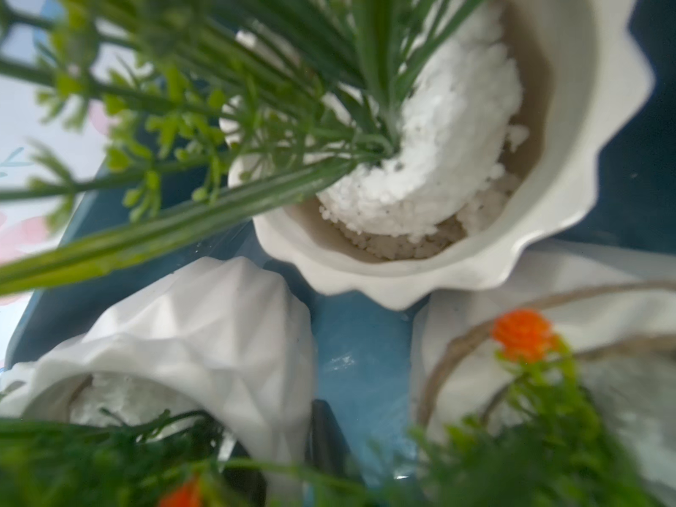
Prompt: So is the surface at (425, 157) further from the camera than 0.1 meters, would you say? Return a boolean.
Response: false

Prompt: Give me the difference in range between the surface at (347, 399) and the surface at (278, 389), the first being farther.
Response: approximately 0.058 meters

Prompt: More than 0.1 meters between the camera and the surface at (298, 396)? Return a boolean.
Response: false

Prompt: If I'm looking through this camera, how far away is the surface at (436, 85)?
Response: approximately 0.072 meters

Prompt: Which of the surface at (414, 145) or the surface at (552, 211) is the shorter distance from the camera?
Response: the surface at (552, 211)

